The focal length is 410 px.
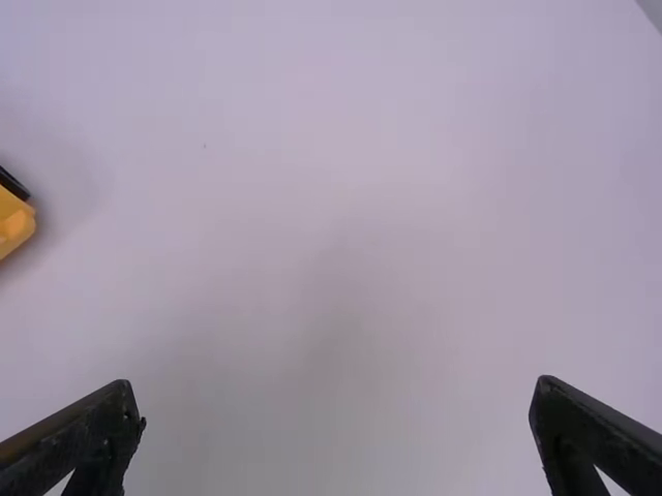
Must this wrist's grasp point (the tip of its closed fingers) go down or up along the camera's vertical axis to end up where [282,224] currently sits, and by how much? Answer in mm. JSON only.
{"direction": "up", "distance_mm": 48}

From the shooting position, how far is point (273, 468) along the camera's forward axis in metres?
0.170

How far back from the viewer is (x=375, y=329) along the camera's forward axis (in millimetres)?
193

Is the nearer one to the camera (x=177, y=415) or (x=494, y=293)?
(x=177, y=415)

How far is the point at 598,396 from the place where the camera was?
0.748 feet

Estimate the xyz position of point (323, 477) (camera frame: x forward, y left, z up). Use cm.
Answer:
(17.6, 0.4, -9.8)

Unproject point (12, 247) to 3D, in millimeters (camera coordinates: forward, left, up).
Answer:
(141, 112, 2)

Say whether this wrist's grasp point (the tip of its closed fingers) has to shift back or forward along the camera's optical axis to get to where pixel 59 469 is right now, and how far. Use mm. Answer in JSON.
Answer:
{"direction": "back", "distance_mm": 25}

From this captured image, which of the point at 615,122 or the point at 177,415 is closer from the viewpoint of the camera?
the point at 177,415

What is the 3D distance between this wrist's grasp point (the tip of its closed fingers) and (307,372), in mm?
88

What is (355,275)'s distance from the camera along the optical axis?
0.636ft

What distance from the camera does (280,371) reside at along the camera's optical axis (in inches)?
6.96

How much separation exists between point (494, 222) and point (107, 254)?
191 mm

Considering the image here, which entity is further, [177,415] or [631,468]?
[177,415]

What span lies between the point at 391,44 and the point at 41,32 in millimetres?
163

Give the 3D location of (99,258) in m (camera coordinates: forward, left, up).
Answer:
(0.161, 0.093, -0.002)

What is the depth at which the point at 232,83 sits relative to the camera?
0.188m

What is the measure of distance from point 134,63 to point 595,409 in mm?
203

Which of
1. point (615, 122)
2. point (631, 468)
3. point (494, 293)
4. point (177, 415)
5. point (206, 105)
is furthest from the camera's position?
point (615, 122)

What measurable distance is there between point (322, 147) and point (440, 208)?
69 mm

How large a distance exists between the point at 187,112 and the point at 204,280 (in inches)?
2.98

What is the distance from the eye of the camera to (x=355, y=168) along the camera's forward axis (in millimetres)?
202

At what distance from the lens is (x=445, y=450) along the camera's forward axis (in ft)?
0.640

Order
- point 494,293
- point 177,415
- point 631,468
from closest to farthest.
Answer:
point 631,468
point 177,415
point 494,293

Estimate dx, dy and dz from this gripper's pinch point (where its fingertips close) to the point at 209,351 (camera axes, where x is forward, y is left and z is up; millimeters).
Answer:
(74, 52, -7)

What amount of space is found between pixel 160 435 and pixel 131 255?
73 millimetres

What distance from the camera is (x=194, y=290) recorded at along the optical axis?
0.561 feet
